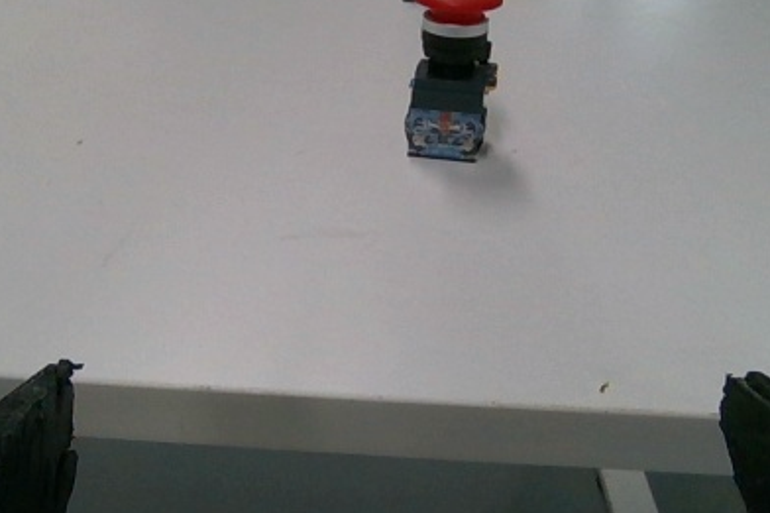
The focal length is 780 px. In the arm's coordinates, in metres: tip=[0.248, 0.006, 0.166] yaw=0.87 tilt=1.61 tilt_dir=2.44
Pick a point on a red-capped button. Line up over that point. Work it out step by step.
Red-capped button: at (454, 75)
Going straight down, the gripper lands: below the picture
Offset right in the picture ~ 0.050 m
Offset up in the picture ~ 0.265 m
Picture right, in the arm's axes = (cos(yaw), sin(yaw)) = (cos(0.87), sin(0.87)) = (0.645, 0.764)
Picture up, in the arm's axes = (-sin(yaw), cos(yaw)) = (-0.764, 0.645)
Move = offset right * picture right + offset up * picture up = 0.050 * (0.645, 0.764) + 0.265 * (-0.764, 0.645) = (-0.170, 0.209) m
New position = tip + move = (0.248, 0.006) + (-0.170, 0.209) = (0.078, 0.215) m
Length of the move = sqrt((-0.170)**2 + 0.209**2) = 0.269 m
Lined up already (within 0.02 m)? 0.269 >= 0.02, so no
